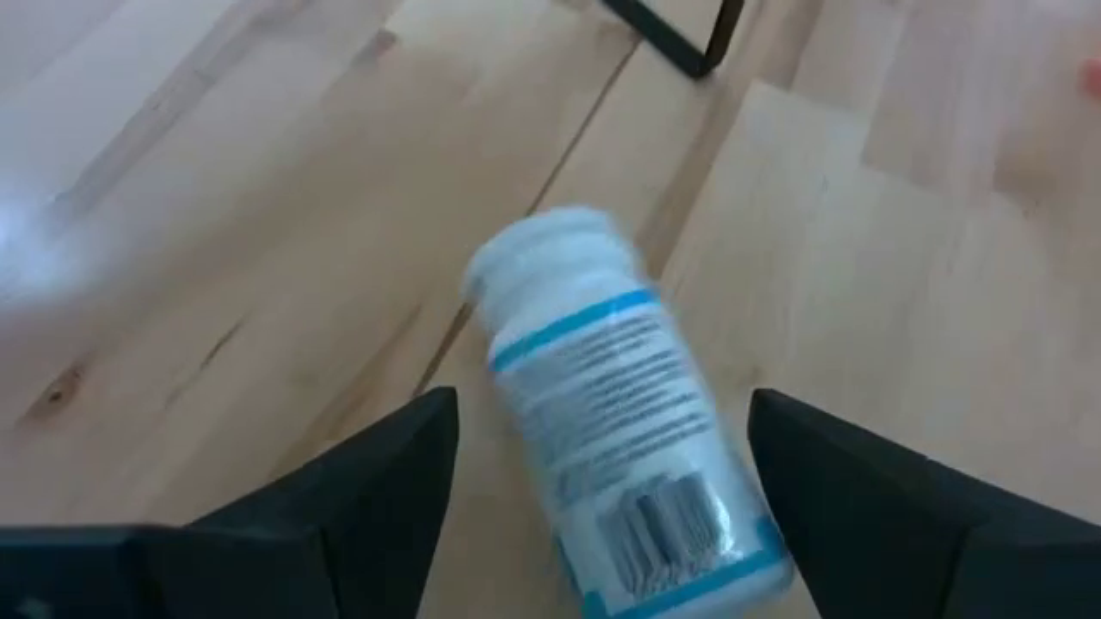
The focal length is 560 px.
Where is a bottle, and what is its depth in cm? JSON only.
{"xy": [615, 437], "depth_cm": 8.5}
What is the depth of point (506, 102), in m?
0.19
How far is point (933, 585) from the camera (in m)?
0.06
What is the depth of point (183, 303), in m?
0.15
